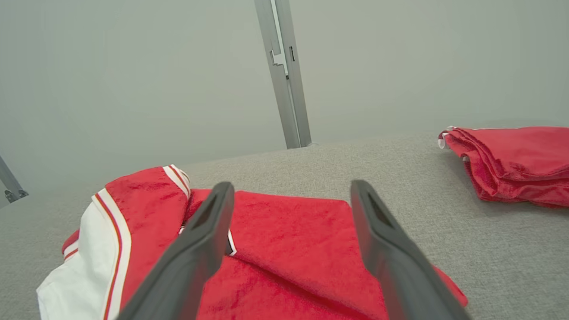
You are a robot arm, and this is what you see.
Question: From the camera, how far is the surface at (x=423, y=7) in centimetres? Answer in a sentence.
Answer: From the lens, the surface at (x=423, y=7) is about 57.2 cm away.

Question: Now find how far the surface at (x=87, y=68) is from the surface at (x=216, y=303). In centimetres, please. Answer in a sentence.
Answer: The surface at (x=216, y=303) and the surface at (x=87, y=68) are 72.9 cm apart.

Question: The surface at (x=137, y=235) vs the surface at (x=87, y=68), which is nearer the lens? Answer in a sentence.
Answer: Comparing the surface at (x=137, y=235) and the surface at (x=87, y=68), the smaller distance from the camera belongs to the surface at (x=137, y=235).

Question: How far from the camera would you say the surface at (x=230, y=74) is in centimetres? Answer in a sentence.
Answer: The z-distance from the camera to the surface at (x=230, y=74) is 67.5 cm.

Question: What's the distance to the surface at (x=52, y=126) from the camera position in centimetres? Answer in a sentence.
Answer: As far as I can tell, the surface at (x=52, y=126) is 79.5 cm from the camera.

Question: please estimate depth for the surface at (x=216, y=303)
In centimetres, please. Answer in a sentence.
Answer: The surface at (x=216, y=303) sits 21.5 cm from the camera.

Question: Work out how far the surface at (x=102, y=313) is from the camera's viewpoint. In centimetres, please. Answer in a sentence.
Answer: The range from the camera to the surface at (x=102, y=313) is 23.1 cm.

